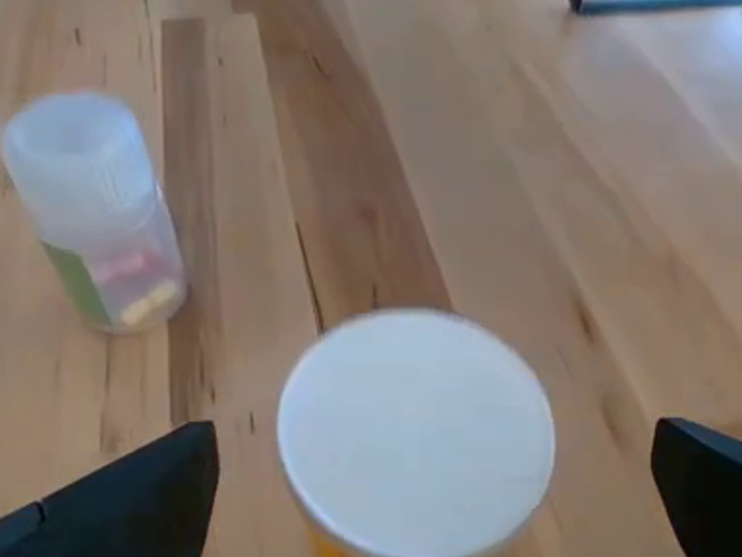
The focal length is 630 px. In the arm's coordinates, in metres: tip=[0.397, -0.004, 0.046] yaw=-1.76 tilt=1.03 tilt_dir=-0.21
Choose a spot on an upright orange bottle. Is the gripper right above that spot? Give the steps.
Upright orange bottle: at (414, 443)
Where the gripper would land: (444, 444)
Offset right in the picture ≈ -0.006 m
Offset up in the picture ≈ -0.004 m
Picture right, in the arm's axes = (cos(yaw), sin(yaw)) = (cos(-1.76), sin(-1.76)) = (-0.188, -0.982)
Picture up, in the arm's axes = (-sin(yaw), cos(yaw)) = (0.982, -0.188)
Move = offset right × picture right + offset up × picture up = -0.006 × (-0.188, -0.982) + (-0.004) × (0.982, -0.188) = (-0.003, 0.007) m
Target = tip + move = (0.397, -0.004) + (-0.003, 0.007) = (0.394, 0.003) m
Length of the move = √((-0.003)² + 0.007²) = 0.008 m
Lined up (within 0.02 m)? 0.008 < 0.02, so yes
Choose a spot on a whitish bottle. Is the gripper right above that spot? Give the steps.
Whitish bottle: at (101, 209)
Where the gripper would land: (444, 444)
Offset right in the picture ≈ -0.080 m
Offset up in the picture ≈ 0.065 m
Picture right, in the arm's axes = (cos(yaw), sin(yaw)) = (cos(-1.76), sin(-1.76)) = (-0.188, -0.982)
Picture up, in the arm's axes = (-sin(yaw), cos(yaw)) = (0.982, -0.188)
Move = offset right × picture right + offset up × picture up = -0.080 × (-0.188, -0.982) + 0.065 × (0.982, -0.188) = (0.079, 0.066) m
Target = tip + move = (0.397, -0.004) + (0.079, 0.066) = (0.476, 0.062) m
Length of the move = √(0.079² + 0.066²) = 0.103 m
Lined up (within 0.02 m)? 0.103 ≥ 0.02, so no
